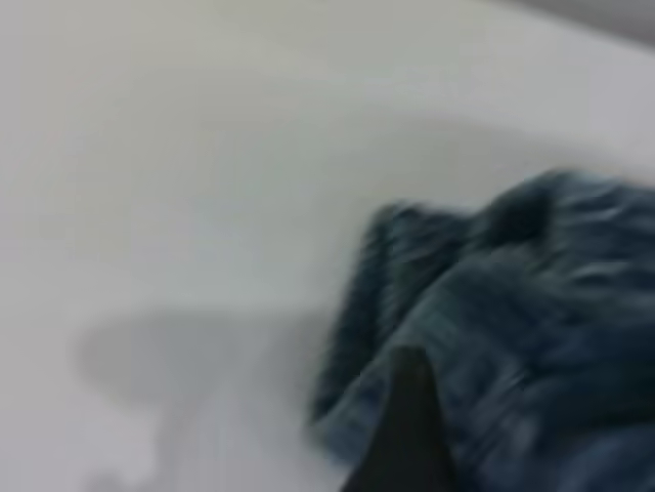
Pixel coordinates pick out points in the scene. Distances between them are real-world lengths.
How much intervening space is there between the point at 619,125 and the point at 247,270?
21.1 centimetres

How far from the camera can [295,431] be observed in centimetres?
24.0

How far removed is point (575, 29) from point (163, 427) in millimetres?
292

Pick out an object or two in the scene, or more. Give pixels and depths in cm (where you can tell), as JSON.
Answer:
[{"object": "puckered band", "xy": [409, 297]}, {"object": "table", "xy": [155, 153], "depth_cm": 25.8}]

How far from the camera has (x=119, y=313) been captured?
23.5 cm

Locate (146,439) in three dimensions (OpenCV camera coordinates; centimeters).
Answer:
(-6.7, 6.6, 22.5)

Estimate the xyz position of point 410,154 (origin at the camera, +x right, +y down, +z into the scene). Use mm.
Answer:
(36, -46, 293)

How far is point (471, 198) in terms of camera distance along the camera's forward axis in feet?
0.96

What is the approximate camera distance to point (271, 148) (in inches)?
10.84

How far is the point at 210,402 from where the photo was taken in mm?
234

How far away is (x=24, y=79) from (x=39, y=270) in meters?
0.08

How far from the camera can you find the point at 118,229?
245mm

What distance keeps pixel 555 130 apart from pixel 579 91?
0.099 ft

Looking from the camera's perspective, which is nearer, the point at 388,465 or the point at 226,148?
the point at 388,465

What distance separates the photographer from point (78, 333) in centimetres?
23.0

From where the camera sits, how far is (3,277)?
0.23 meters

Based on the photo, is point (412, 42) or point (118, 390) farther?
point (412, 42)
